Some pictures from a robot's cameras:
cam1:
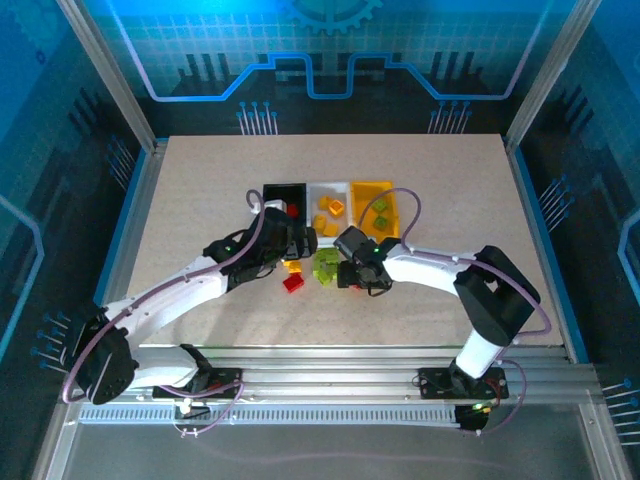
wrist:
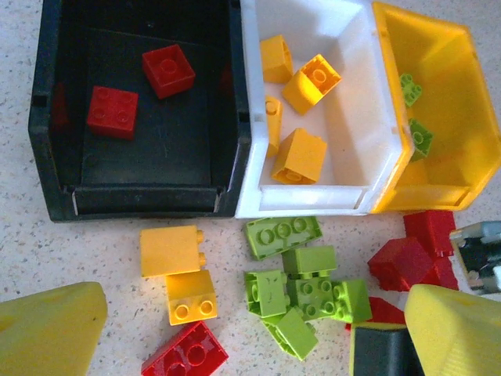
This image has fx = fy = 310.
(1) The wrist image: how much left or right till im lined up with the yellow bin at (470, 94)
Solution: 20.8 cm right
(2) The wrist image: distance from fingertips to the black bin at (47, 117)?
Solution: 14.3 cm
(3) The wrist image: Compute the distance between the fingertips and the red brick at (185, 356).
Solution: 13.9 cm
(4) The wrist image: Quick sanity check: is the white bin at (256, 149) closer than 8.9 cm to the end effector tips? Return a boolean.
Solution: false
